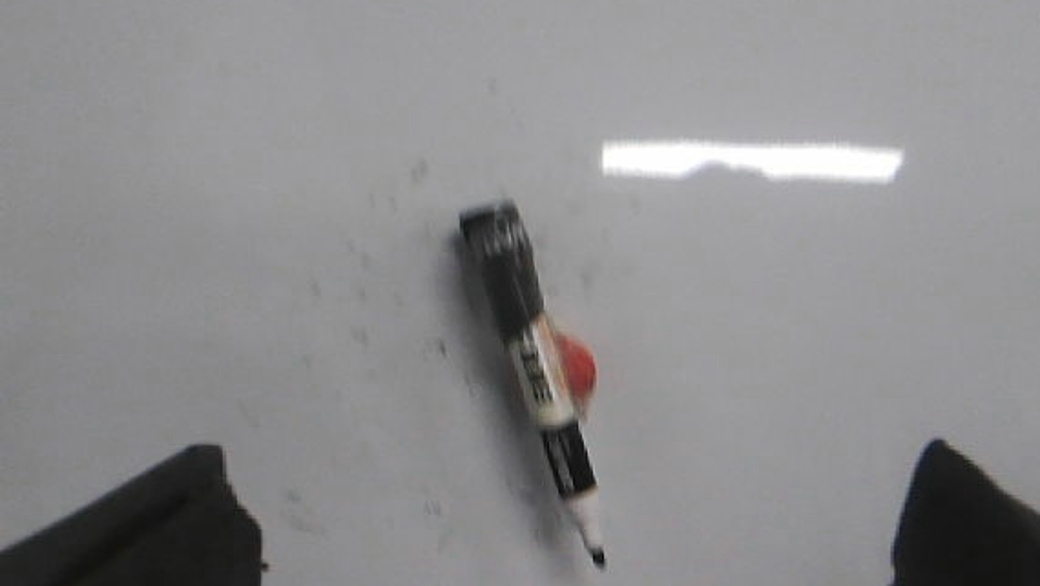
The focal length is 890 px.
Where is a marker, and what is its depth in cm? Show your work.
Pixel: (493, 230)
Endpoints: (485, 207), (597, 514)
Span in the image = √((597 − 485)² + (514 − 207)²) = 327 px
Actual span ≈ 11.6 cm
Distance from the camera = focal length × actual span / span in the image = 890 × 11.6 / 327 = 31.6 cm
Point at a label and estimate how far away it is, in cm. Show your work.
Pixel: (533, 349)
Endpoints: (526, 326), (556, 426)
Span in the image = √((556 − 526)² + (426 − 326)²) = 104 px
Actual span ≈ 3.6 cm
Distance from the camera = focal length × actual span / span in the image = 890 × 3.6 / 104 = 30.8 cm
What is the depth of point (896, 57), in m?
0.327
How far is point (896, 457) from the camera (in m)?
0.345
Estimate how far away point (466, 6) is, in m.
0.320
